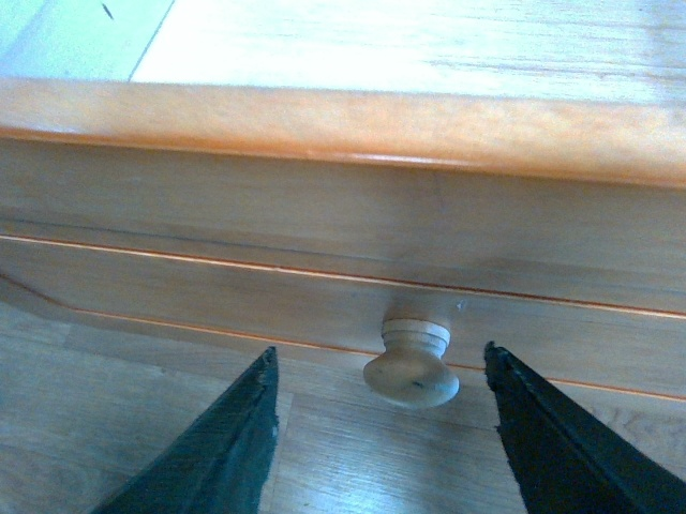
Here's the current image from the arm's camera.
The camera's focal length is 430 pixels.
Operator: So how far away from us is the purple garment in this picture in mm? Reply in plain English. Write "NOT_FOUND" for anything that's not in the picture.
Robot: NOT_FOUND
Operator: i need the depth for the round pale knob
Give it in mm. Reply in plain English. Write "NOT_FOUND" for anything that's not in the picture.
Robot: 104 mm, roughly.
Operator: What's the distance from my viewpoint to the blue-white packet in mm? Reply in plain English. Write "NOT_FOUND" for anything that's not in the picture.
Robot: NOT_FOUND
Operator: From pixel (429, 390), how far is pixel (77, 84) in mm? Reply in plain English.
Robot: Around 98 mm, point to point.
